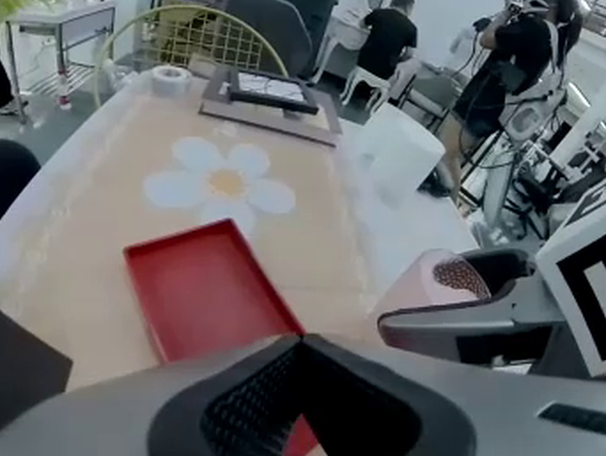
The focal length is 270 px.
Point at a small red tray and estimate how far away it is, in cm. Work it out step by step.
Pixel: (202, 291)
Endpoints: (142, 310), (267, 275)
Span in pixels = sqrt((267 - 142)^2 + (310 - 275)^2) = 130 px
True span ≈ 10.7 cm
Distance = focal length * true span / span in pixels = 270 * 10.7 / 130 = 22.2 cm
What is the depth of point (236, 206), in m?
0.293
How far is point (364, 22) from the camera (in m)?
2.432
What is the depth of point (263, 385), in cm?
7.7
